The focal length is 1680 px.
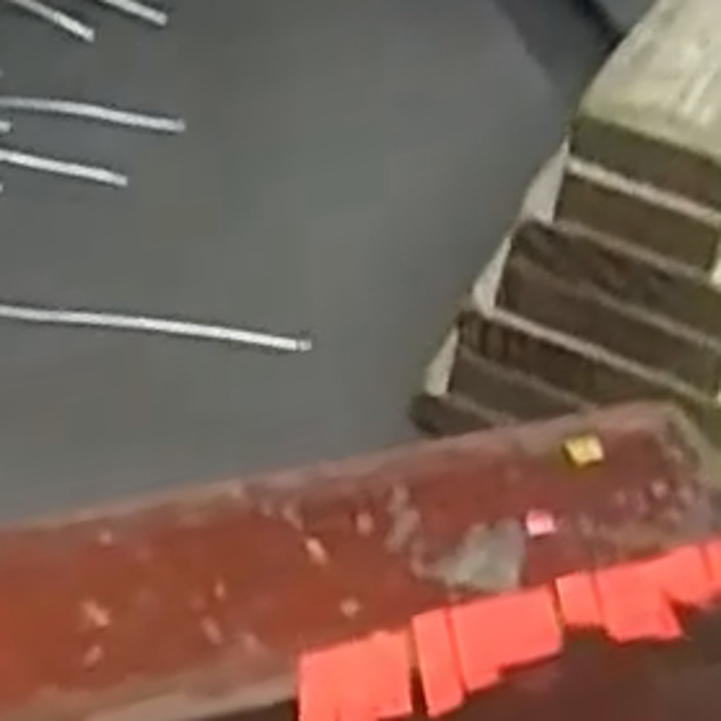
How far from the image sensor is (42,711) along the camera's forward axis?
0.757ft

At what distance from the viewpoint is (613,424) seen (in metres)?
0.282

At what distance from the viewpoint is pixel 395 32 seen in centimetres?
60.9

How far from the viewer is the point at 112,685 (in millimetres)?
236

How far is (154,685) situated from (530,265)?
0.679ft

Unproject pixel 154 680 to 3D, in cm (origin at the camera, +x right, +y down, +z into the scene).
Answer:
(-2.9, 4.4, 23.7)

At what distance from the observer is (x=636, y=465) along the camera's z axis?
0.274 metres

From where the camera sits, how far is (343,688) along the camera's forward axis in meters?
0.239

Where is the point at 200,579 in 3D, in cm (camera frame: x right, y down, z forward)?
(-2.3, 3.2, 24.9)

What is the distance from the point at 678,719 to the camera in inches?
10.88

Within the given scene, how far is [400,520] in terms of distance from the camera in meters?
0.261

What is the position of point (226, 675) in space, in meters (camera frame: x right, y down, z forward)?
(-0.019, 0.043, 0.238)

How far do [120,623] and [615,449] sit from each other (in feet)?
0.280

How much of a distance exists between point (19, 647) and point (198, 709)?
27 millimetres

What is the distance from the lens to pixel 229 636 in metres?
0.243
